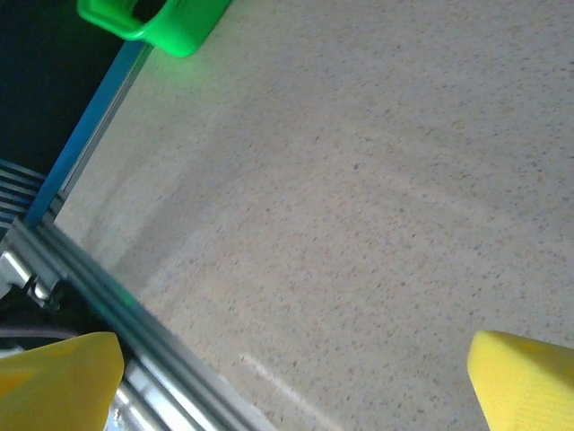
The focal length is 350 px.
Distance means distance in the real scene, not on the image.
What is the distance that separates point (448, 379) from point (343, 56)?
1.238 ft

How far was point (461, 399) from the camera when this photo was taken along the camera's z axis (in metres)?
0.293

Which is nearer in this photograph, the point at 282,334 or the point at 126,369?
the point at 282,334

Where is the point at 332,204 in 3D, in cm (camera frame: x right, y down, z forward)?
(4.9, -1.6, 39.1)

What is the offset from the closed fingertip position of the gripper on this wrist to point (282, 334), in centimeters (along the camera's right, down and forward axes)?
(-0.7, 8.8, 28.2)

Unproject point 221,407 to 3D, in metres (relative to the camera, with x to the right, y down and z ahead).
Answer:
(-0.074, 0.206, 0.383)

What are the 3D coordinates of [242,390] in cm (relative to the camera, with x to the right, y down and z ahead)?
(-4.9, 18.4, 37.6)

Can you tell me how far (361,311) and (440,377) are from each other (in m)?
0.088

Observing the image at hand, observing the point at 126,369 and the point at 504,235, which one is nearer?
the point at 504,235

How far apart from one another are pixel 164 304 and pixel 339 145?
0.297 m

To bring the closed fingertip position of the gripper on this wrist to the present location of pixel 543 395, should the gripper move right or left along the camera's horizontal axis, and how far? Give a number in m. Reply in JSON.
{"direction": "right", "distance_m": 0.048}

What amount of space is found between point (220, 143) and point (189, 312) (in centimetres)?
22.9

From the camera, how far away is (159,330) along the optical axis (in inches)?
17.59

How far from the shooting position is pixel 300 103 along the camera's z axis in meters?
0.448

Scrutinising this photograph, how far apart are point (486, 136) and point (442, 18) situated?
158 mm

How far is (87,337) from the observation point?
0.086 metres

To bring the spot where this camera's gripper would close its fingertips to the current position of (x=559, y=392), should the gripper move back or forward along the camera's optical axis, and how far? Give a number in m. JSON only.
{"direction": "back", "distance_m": 0.029}

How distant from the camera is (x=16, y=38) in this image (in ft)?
1.833

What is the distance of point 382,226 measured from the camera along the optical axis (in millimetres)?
361

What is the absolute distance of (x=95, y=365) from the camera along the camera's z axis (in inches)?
3.26

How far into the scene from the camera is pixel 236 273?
0.419 metres

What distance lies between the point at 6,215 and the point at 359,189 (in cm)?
65.9

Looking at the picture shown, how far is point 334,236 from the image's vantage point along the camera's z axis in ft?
1.248

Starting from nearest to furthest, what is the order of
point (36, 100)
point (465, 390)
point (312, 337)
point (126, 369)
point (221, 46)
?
point (465, 390), point (312, 337), point (126, 369), point (221, 46), point (36, 100)

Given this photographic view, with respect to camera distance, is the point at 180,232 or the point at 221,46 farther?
the point at 221,46

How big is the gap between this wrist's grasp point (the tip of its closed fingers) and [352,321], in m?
0.271

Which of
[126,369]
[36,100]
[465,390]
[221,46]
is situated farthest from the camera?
[36,100]
